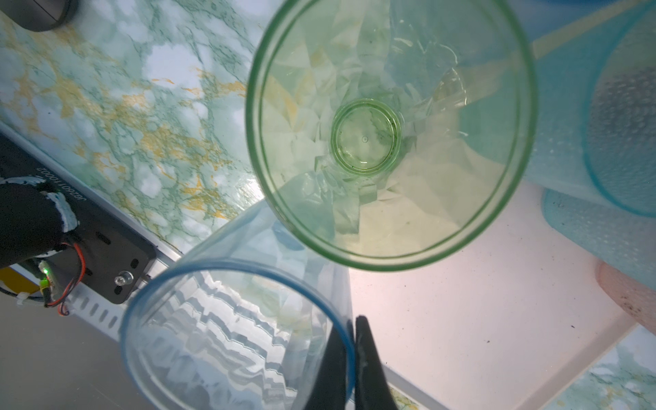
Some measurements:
Question: Tell me which of the spot at (x=374, y=252) and the spot at (x=411, y=284) sits nearer to the lens. Use a full sentence.
Answer: Looking at the spot at (x=374, y=252) and the spot at (x=411, y=284), what sits nearer the lens is the spot at (x=374, y=252).

Question: Let me know the depth of the spot at (x=133, y=54). No need to be exact. Use a full sentence.
Answer: Measured from the camera, the spot at (x=133, y=54) is 192 millimeters away.

Question: What's the depth to the spot at (x=127, y=167)? No need to be exact. Use a full sentence.
Answer: Along the camera's viewing axis, the spot at (x=127, y=167) is 212 millimeters out.

Question: Which is the far one, the spot at (x=605, y=180) or the spot at (x=201, y=219)? Use a full sentence.
Answer: Checking the spot at (x=605, y=180) against the spot at (x=201, y=219), the farther from the camera turns out to be the spot at (x=201, y=219).

Question: Measure how far the spot at (x=127, y=167) and the spot at (x=374, y=252) are from each other. No need to be exact. Use a full sentence.
Answer: distance from the spot at (x=127, y=167) to the spot at (x=374, y=252) is roughly 255 millimeters

